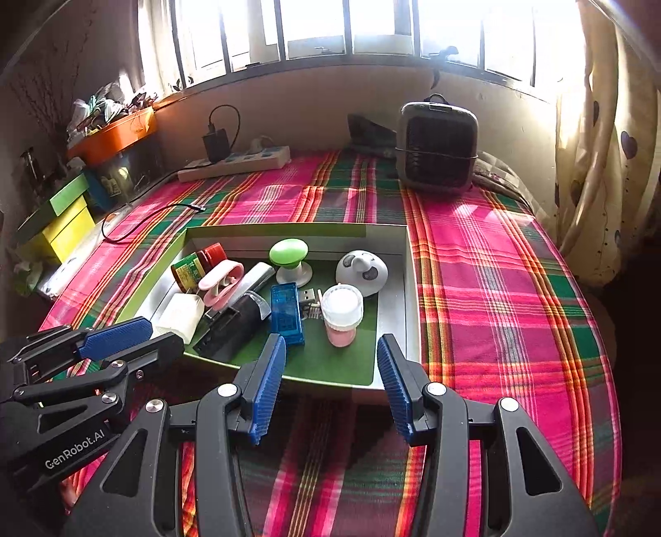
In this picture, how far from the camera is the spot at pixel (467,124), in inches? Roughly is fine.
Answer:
10
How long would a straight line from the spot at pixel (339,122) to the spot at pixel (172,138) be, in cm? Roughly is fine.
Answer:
45
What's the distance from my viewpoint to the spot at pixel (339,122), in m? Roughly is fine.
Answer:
0.46
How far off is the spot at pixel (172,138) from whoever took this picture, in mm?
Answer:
516
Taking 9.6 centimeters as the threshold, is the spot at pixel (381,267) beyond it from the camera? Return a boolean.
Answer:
true
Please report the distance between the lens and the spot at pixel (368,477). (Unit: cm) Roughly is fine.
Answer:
12
